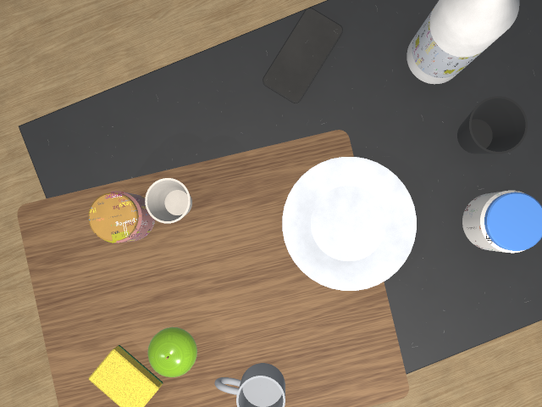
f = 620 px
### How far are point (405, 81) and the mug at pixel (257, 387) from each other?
20.8 inches

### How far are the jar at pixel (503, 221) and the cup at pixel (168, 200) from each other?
19.4 inches

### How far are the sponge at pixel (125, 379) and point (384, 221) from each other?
18.1 inches

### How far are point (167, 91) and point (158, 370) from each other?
16.7 inches

